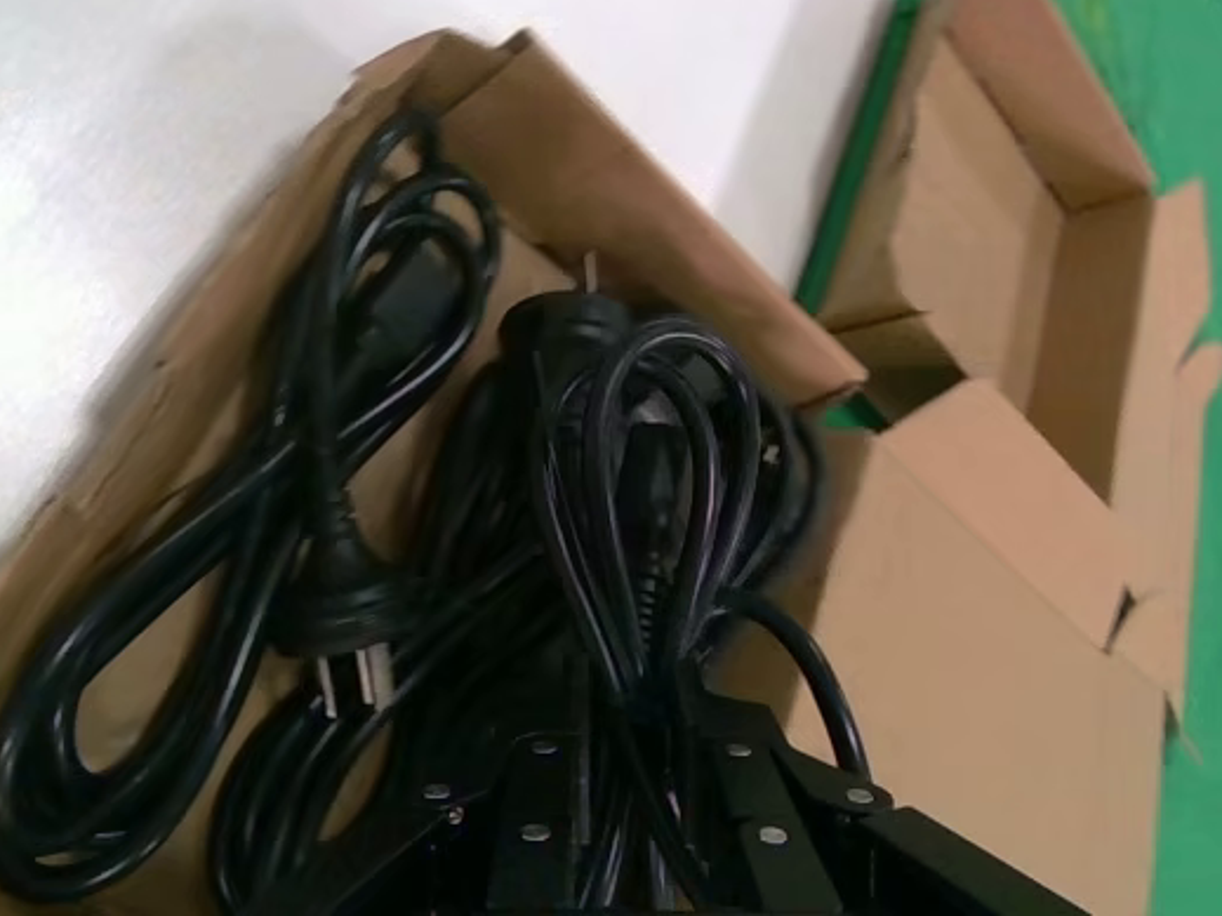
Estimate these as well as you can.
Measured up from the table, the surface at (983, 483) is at 2.3 inches.
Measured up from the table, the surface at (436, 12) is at 0.0 inches.
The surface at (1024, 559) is 2.2 inches above the table.
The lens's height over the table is 9.8 inches.
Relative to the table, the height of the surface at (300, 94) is 0.0 inches.
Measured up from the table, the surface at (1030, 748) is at 2.1 inches.
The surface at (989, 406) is 2.6 inches above the table.
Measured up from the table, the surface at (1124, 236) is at 1.5 inches.
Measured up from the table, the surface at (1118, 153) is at 1.8 inches.
